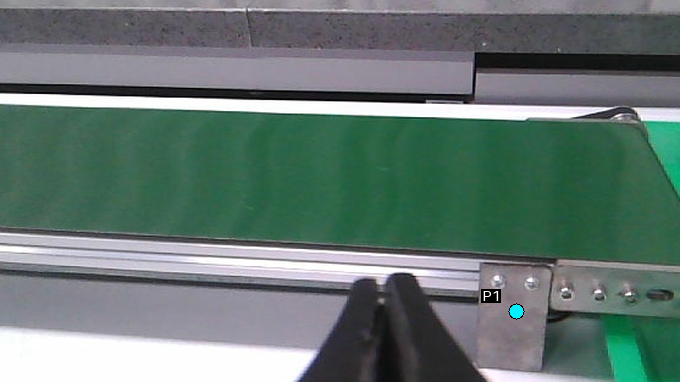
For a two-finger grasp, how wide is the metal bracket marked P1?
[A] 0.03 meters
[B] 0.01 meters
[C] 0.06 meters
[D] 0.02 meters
A
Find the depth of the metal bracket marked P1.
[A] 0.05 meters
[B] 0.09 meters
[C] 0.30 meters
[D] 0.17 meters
C
